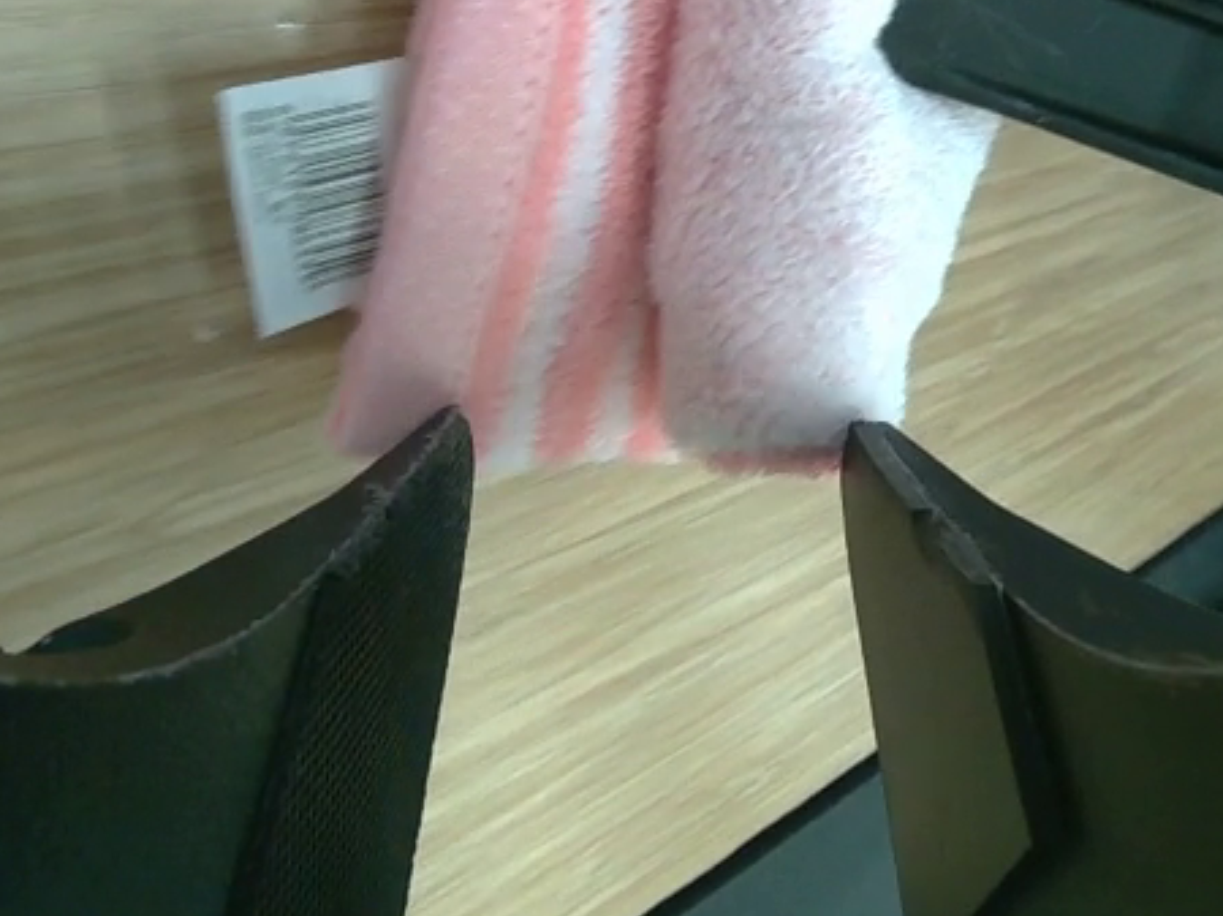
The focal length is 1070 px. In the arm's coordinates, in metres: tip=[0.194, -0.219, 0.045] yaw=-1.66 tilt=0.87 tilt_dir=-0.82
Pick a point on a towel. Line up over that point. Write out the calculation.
Towel: at (672, 229)
Where the gripper would land: (586, 396)
Gap right in the picture: about 0.009 m
Gap up in the picture: about 0.027 m
Picture right, in the arm's axes = (cos(yaw), sin(yaw)) = (cos(-1.66), sin(-1.66)) = (-0.089, -0.996)
Picture up, in the arm's axes = (-sin(yaw), cos(yaw)) = (0.996, -0.089)
Move = gap right * picture right + gap up * picture up = 0.009 * (-0.089, -0.996) + 0.027 * (0.996, -0.089) = (0.026, -0.011) m
Target = tip + move = (0.194, -0.219) + (0.026, -0.011) = (0.220, -0.230) m
Length of the move = sqrt(0.026^2 + (-0.011)^2) = 0.028 m
Lined up before moving (within 0.02 m)? 0.028 >= 0.02, so no
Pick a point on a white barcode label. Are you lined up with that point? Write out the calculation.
White barcode label: at (303, 137)
Where the gripper would land: (586, 396)
Gap right in the picture: about -0.034 m
Gap up in the picture: about 0.040 m
Picture right, in the arm's axes = (cos(yaw), sin(yaw)) = (cos(-1.66), sin(-1.66)) = (-0.089, -0.996)
Picture up, in the arm's axes = (-sin(yaw), cos(yaw)) = (0.996, -0.089)
Move = gap right * picture right + gap up * picture up = -0.034 * (-0.089, -0.996) + 0.040 * (0.996, -0.089) = (0.043, 0.030) m
Target = tip + move = (0.194, -0.219) + (0.043, 0.030) = (0.237, -0.189) m
Length of the move = sqrt(0.043^2 + 0.030^2) = 0.052 m
Lined up (within 0.02 m)? 0.052 >= 0.02, so no
